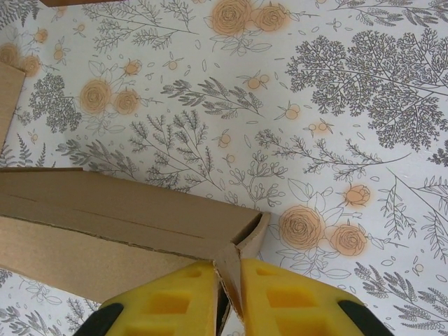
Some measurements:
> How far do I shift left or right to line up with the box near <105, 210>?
left: 0.066 m
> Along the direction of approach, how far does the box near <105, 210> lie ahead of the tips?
0.055 m
